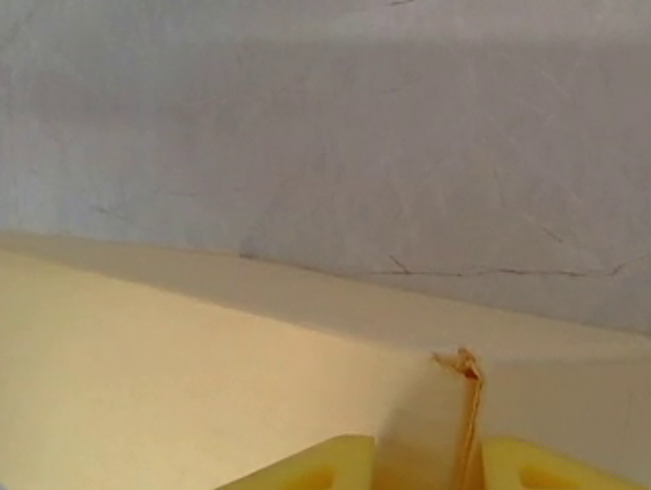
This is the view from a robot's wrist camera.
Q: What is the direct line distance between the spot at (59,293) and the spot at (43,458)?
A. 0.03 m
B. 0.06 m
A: A. 0.03 m
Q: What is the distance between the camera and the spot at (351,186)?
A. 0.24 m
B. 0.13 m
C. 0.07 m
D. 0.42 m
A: A. 0.24 m
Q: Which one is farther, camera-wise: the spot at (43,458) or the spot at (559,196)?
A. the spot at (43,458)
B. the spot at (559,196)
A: B. the spot at (559,196)
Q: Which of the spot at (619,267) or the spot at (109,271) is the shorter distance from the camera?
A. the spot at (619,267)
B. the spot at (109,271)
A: B. the spot at (109,271)
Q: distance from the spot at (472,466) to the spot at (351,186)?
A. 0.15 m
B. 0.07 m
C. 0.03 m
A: A. 0.15 m
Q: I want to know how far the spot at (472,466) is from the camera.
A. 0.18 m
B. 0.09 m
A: B. 0.09 m
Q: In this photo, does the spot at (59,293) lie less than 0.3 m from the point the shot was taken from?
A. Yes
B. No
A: A. Yes
